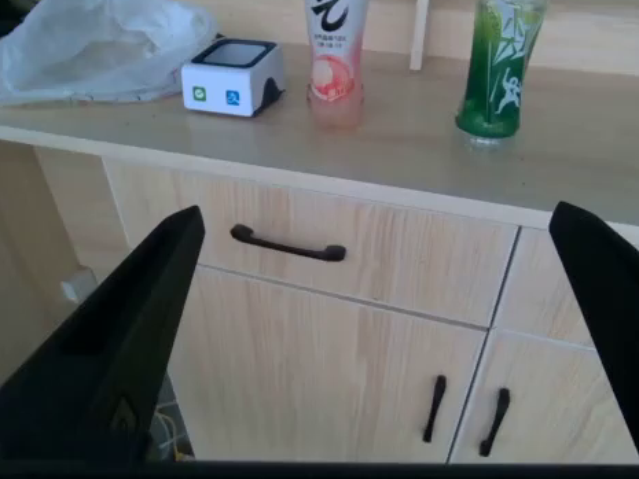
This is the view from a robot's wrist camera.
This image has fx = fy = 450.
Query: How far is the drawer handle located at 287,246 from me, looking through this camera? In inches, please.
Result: 19.3
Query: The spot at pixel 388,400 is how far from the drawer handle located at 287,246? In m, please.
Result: 0.279
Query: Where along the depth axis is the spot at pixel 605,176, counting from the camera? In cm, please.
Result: 43.4
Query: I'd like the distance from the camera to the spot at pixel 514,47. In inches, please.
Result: 16.2
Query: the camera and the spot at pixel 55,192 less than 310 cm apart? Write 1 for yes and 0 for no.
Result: 1
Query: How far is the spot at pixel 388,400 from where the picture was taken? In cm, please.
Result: 61.5
